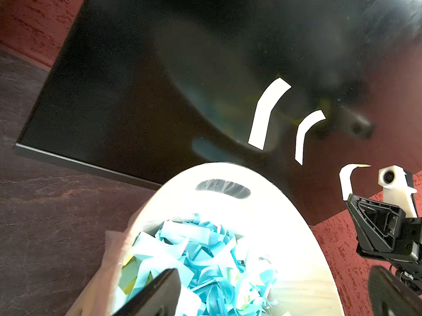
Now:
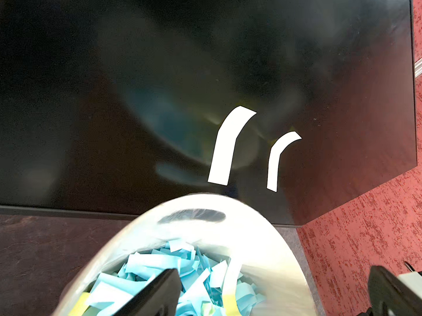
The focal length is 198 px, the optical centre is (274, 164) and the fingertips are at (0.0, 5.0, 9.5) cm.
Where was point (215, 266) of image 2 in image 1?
[239, 239]
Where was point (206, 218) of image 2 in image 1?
[233, 194]
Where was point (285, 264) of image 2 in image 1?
[306, 249]
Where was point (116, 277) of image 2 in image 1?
[154, 238]
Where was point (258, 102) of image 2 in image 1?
[294, 76]
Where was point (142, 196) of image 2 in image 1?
[178, 168]
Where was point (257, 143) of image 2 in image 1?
[284, 126]
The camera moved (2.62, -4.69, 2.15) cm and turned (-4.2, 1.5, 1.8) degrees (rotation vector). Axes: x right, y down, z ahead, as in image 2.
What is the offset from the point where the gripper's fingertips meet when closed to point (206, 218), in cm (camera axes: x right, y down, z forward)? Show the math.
Same point in image 1: (233, 194)
Lens distortion: small
Without the rotation = (233, 194) rotated by (4.2, -1.5, -1.8) degrees = (229, 181)
Shift in y = 181 - 218 = -37 px
Pixels from centre = 181 - 164 = 17 px
Depth = (focal length * move down - pixels from centre * move ahead) / shift = (198 * (-4.69) - 17 * 2.15) / (-37) = (-928.62 - 36.55) / (-37) = -965.17 / (-37) = 26.1 cm
Right of the camera ~ -9.1 cm
Down from the camera ~ 6.7 cm
From the fingertips = (right, down, depth) - fingertips = (-9.1, 6.7, 26.1) - (0.0, 5.0, 9.5) = (-9.1, 1.7, 16.6) cm
Between the fingers? no
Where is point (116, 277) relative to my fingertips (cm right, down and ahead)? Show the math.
Same point in image 1: (154, 238)
Lens distortion: small
Without the rotation = (154, 238) rotated by (4.2, -1.5, -1.8) degrees = (152, 227)
Shift in y = 227 - 277 = -50 px
Pixels from centre = 227 - 164 = 63 px
Depth = (focal length * move down - pixels from centre * move ahead) / shift = (198 * (-4.69) - 63 * 2.15) / (-50) = (-928.62 - 135.45) / (-50) = -1064.07 / (-50) = 21.3 cm
Right of the camera ~ -17.1 cm
Down from the camera ~ 11.5 cm
From the fingertips = (right, down, depth) - fingertips = (-17.1, 11.5, 21.3) - (0.0, 5.0, 9.5) = (-17.1, 6.5, 11.8) cm
Between the fingers? no
